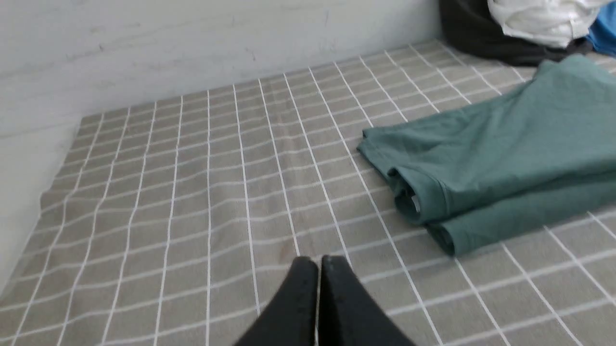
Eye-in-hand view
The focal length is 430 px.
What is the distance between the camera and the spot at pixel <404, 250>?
About 43.0 cm.
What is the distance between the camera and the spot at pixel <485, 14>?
About 70.9 cm.
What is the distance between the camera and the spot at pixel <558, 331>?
About 34.1 cm.
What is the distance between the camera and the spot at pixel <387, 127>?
About 59.1 cm.
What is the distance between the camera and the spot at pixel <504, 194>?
About 41.4 cm.
